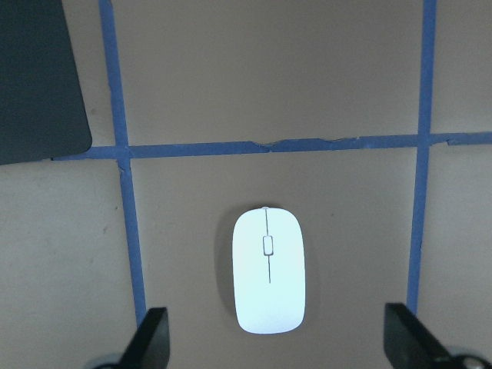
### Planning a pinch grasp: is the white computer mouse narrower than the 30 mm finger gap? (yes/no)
No

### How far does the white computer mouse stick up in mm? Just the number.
23

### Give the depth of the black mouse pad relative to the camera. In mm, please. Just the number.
270

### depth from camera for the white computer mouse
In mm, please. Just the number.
280

